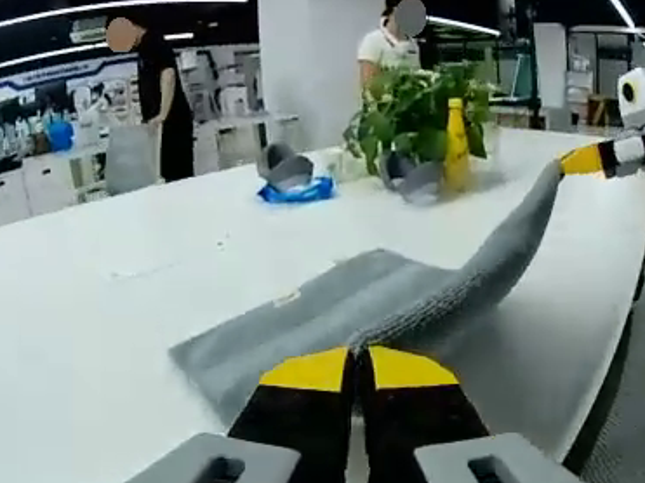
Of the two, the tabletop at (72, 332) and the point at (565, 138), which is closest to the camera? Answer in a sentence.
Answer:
Of the tabletop at (72, 332) and the point at (565, 138), nearest the camera position is the tabletop at (72, 332).
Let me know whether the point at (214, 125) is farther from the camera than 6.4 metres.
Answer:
nope
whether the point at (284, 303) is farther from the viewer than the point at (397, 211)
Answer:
nope
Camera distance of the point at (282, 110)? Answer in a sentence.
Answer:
The distance between the lens and the point at (282, 110) is 3.76 metres.
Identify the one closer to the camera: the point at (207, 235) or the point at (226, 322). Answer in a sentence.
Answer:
The point at (207, 235) and the point at (226, 322) differ in depth, and the closer of them is the point at (226, 322).
